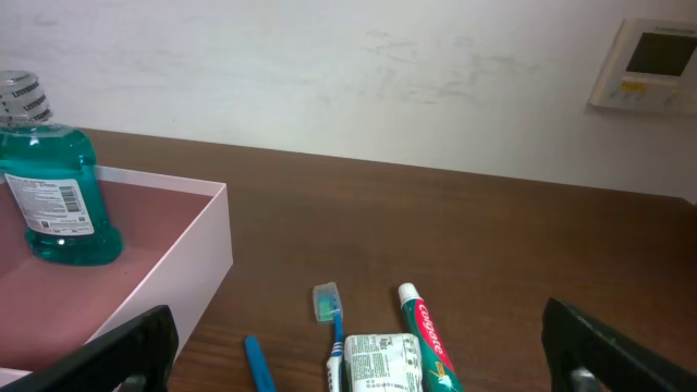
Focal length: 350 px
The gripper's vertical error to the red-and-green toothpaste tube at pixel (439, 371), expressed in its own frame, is 15 centimeters down.
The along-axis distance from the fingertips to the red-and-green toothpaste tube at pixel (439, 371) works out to 11 centimeters.
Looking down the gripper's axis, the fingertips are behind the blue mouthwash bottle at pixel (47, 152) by 19 centimeters.
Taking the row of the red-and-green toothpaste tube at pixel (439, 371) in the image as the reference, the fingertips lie above it.
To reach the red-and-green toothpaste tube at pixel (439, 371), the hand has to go right.
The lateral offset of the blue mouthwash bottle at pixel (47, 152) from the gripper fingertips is 24 centimeters to the left.
